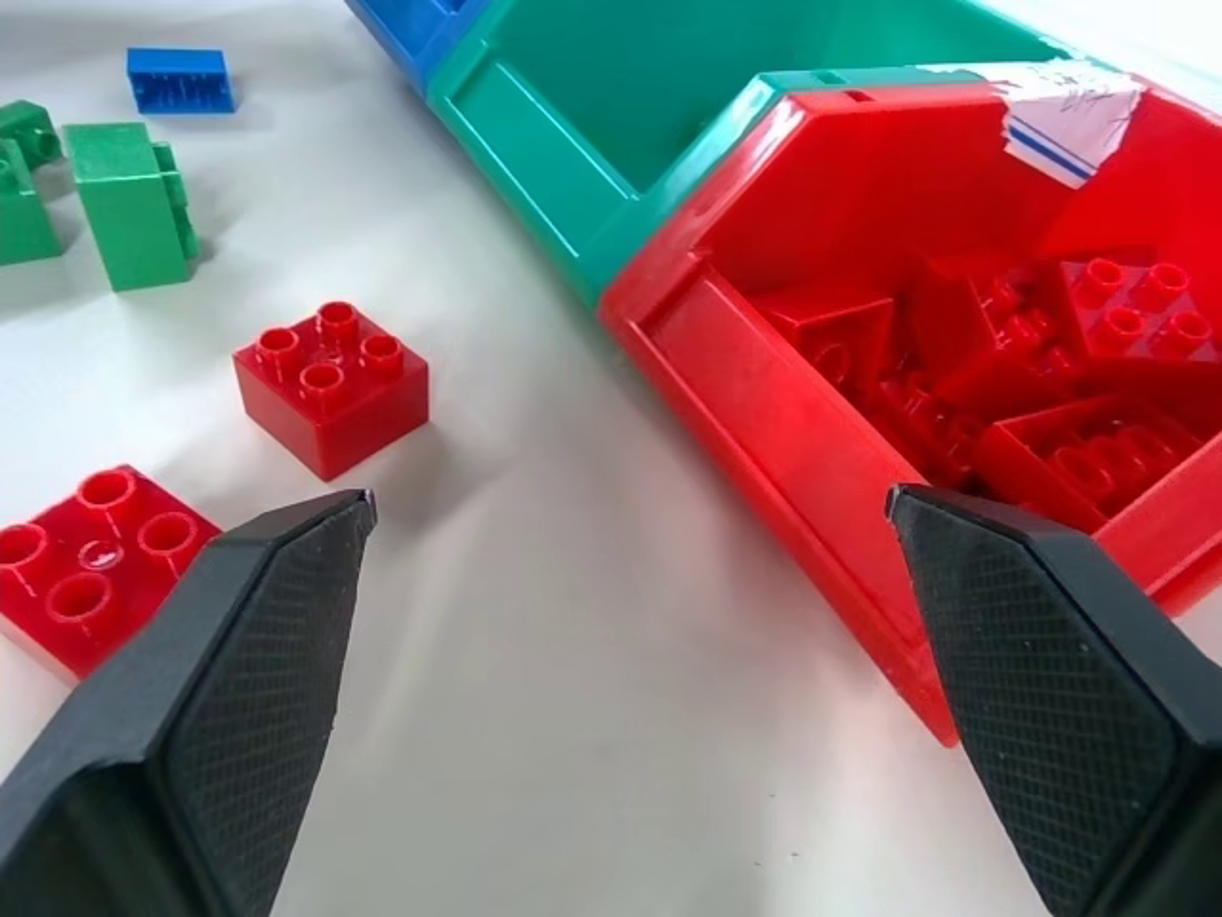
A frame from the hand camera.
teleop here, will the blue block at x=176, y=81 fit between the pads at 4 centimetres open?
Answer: yes
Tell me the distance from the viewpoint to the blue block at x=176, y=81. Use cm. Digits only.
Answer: 25.5
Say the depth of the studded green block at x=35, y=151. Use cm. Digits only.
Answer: 22.1
